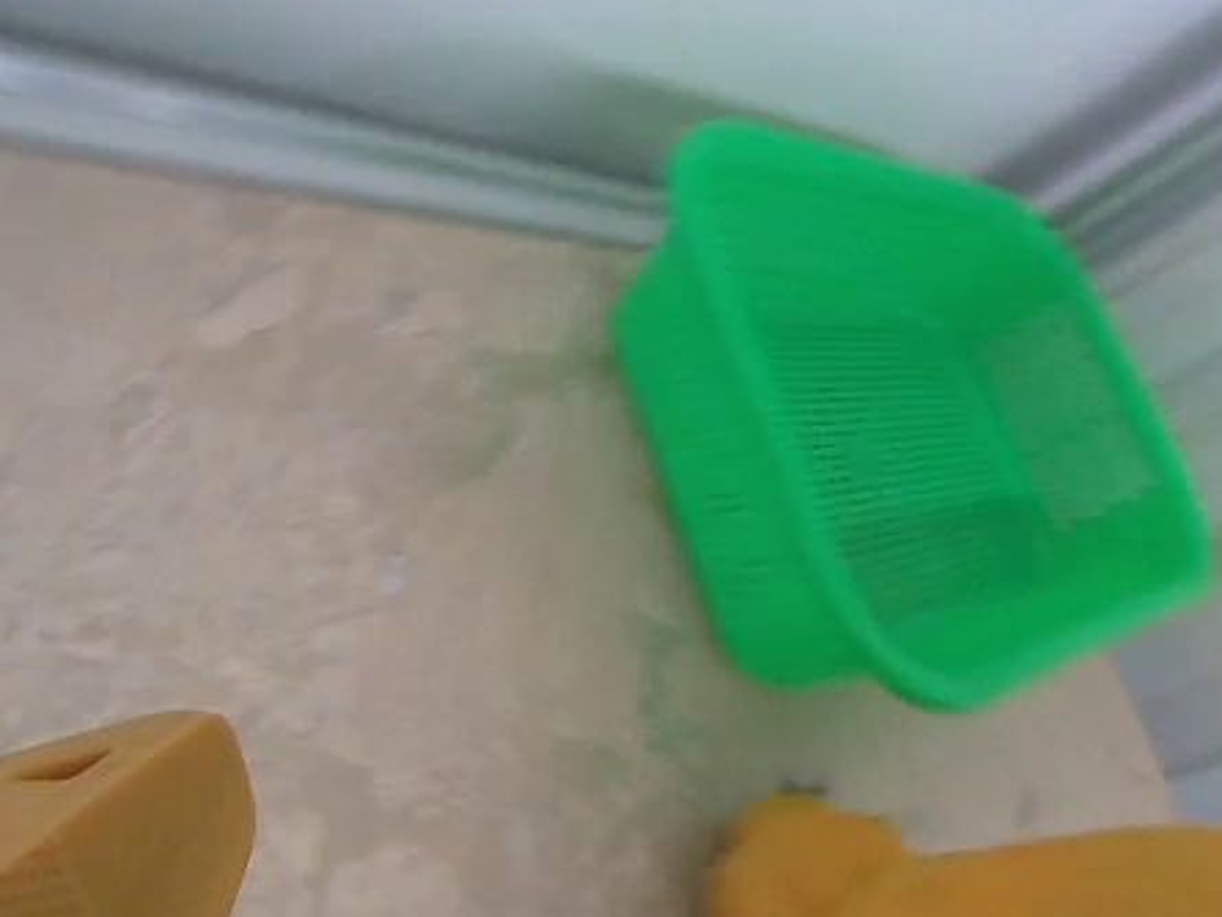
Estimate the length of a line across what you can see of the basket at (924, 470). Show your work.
Physical size ≈ 26.7 cm
Edges: (738, 124), (1017, 682)
Size in the image = √((1017 − 738)² + (682 − 124)²) = 624 px
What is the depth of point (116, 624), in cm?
29.8
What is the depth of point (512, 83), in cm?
54.4
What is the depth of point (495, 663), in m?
0.377
